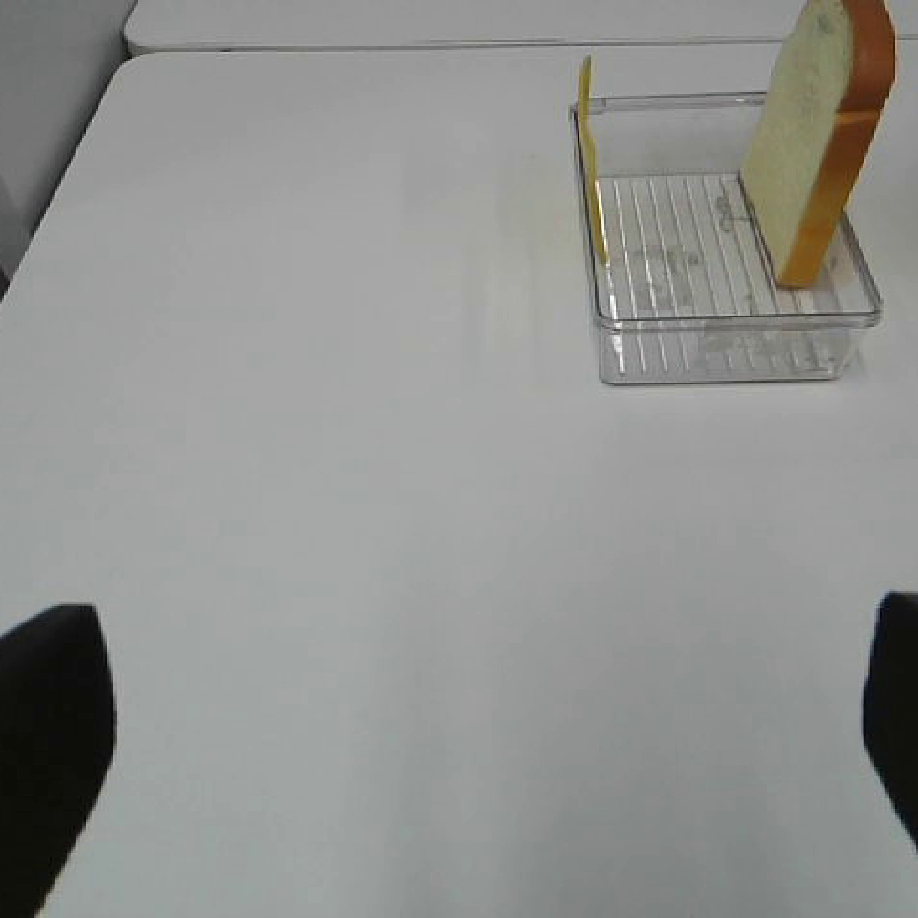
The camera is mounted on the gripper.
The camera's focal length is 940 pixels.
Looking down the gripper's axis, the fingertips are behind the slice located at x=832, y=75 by 37.2cm.
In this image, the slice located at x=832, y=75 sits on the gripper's right.
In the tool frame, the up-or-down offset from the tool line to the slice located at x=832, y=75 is 6.4cm up.
